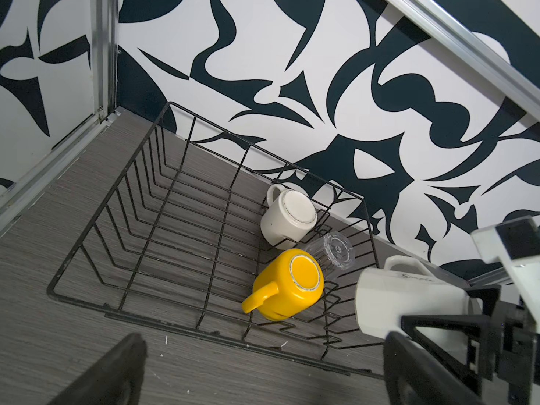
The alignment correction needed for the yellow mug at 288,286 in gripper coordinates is 0.038 metres right and 0.146 metres down.
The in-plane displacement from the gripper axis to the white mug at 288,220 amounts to 0.050 metres right and 0.121 metres down.
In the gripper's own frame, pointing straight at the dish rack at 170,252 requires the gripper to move down.
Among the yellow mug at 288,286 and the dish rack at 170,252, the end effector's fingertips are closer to the yellow mug.
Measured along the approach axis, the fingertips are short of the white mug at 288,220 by 0.309 metres.
